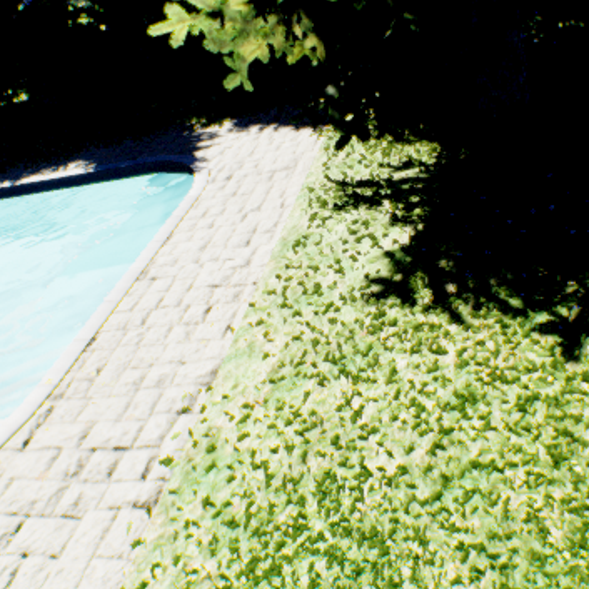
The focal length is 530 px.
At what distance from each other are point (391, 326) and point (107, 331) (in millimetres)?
4335

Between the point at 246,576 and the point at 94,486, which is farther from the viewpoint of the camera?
the point at 94,486

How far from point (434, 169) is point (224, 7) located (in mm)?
4449

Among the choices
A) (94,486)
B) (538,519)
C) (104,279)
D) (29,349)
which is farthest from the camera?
(104,279)

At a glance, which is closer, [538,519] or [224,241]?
[538,519]

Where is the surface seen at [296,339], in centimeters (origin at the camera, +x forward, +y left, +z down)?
(694, -5, 52)

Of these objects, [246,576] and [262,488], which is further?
[262,488]

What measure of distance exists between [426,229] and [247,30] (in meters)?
4.28

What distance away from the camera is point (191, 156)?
13322 mm

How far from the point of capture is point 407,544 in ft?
15.2

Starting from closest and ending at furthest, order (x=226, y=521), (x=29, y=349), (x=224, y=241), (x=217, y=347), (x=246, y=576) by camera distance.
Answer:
(x=246, y=576) < (x=226, y=521) < (x=217, y=347) < (x=224, y=241) < (x=29, y=349)

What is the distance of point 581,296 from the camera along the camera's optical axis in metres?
5.96

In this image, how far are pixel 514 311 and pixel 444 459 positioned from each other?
207 cm

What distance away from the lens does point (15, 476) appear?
669 centimetres

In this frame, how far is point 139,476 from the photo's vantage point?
6.10m

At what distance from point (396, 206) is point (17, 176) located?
41.6 feet

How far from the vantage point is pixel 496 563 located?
422 cm

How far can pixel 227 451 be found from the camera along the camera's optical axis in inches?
235

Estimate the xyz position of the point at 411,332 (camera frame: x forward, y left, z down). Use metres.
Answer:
(6.30, -1.39, 0.41)

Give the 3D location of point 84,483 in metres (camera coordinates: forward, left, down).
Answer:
(6.28, 2.18, 1.92)

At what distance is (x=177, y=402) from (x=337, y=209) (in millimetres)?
4173

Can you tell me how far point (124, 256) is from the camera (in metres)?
14.9

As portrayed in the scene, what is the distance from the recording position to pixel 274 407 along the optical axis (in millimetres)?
6213
